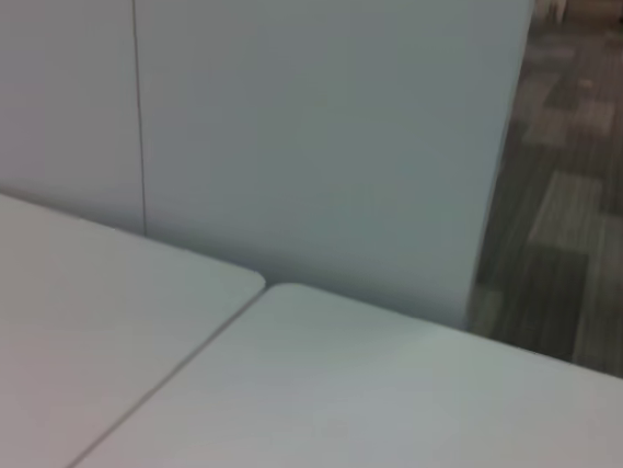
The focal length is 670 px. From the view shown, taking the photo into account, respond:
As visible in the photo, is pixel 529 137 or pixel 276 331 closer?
pixel 276 331

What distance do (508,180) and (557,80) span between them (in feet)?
7.223

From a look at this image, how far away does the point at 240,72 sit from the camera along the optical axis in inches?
26.67

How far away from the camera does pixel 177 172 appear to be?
75.7 cm

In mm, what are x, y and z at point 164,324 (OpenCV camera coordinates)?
(-137, 85, 628)

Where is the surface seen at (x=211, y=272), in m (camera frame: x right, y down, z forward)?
(-0.107, 0.041, 0.718)

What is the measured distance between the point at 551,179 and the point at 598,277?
3.034 feet

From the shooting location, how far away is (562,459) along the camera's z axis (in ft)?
1.653

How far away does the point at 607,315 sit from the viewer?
83.21 inches

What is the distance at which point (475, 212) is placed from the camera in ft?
2.091

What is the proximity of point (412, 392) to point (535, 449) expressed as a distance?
105 millimetres

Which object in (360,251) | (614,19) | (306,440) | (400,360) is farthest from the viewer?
(614,19)

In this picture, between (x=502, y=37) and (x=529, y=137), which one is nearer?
(x=502, y=37)

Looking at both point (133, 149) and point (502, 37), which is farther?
point (133, 149)

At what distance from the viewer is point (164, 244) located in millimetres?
767

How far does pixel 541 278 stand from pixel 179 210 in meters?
1.793

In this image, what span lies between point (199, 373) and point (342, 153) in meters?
0.255

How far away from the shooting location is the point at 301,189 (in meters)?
0.702

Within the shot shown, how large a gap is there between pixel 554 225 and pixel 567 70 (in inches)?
116.69

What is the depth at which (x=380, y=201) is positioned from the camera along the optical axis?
0.672 meters

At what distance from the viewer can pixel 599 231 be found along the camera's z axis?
8.752 feet

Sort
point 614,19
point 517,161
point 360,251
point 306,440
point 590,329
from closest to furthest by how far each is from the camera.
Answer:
point 306,440 → point 360,251 → point 590,329 → point 517,161 → point 614,19

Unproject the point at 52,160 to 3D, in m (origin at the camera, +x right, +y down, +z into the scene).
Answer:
(-0.317, -0.090, 0.824)
